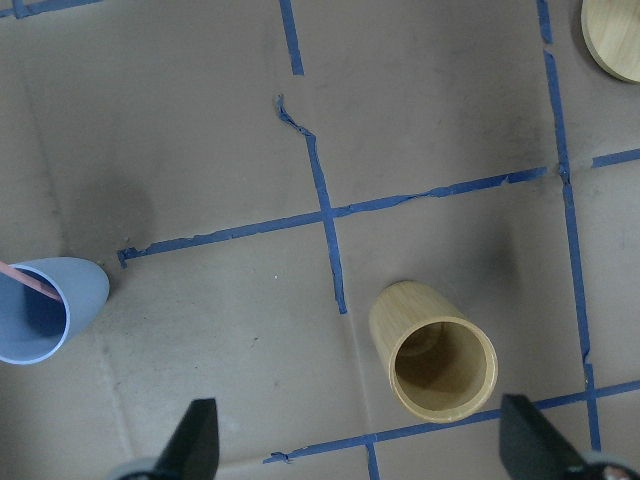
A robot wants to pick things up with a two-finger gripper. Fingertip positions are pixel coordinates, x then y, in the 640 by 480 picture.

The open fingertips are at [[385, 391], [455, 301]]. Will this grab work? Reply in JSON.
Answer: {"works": true}

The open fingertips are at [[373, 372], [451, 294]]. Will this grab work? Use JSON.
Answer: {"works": true}

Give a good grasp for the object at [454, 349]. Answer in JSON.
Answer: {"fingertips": [[385, 387], [482, 325]]}

